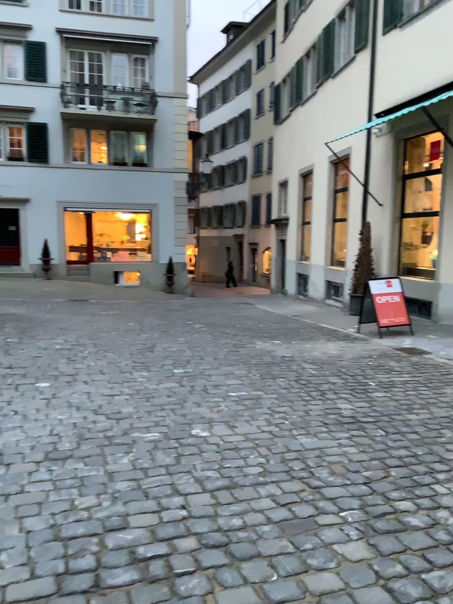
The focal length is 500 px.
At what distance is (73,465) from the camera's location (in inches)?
113

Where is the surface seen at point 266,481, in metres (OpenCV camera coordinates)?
(0.23, 1.04, 2.79)

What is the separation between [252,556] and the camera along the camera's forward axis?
2.10 metres

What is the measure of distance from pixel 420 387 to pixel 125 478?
3.23 meters

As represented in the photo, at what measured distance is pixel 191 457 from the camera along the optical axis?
121 inches

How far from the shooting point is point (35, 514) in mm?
2332

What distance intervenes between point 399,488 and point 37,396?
2827 mm

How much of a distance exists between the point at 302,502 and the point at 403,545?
1.71ft

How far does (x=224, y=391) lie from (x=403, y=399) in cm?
160

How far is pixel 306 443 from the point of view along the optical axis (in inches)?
133

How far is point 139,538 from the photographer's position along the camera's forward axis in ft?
7.16

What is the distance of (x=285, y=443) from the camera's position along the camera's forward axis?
3365mm

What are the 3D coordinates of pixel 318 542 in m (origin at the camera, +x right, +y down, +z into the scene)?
(0.41, 1.09, 2.22)

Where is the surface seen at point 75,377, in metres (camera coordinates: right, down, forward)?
(-1.41, 0.77, 4.71)

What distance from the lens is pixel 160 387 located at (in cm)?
457

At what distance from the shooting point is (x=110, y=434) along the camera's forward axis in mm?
3381
